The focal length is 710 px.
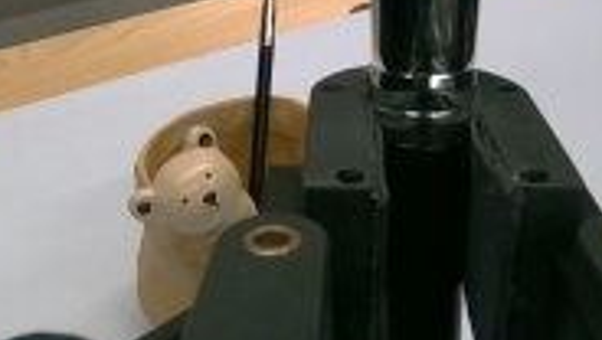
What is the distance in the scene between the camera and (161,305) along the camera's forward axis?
0.28m

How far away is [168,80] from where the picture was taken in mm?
425

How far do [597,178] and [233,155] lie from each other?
0.640 ft

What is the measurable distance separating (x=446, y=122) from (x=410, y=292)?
0.81 inches

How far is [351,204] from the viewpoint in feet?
0.24

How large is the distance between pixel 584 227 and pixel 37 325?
0.28 metres

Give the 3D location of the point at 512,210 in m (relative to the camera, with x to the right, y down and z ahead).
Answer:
(0.021, 0.004, 0.069)

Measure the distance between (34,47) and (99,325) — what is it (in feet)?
0.82

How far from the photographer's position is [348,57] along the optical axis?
0.44m

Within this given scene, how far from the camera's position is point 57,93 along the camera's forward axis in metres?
0.45

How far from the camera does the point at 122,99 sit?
41.1 centimetres

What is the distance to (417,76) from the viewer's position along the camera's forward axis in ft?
0.27

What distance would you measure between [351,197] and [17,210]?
12.15 inches

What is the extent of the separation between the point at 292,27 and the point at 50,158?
7.99 inches

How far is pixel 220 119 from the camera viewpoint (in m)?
0.29

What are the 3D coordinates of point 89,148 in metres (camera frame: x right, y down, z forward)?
(-0.110, -0.012, 0.381)

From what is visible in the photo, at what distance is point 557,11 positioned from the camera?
48.8 centimetres

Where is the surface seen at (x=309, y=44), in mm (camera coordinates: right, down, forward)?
(6, -82, 453)
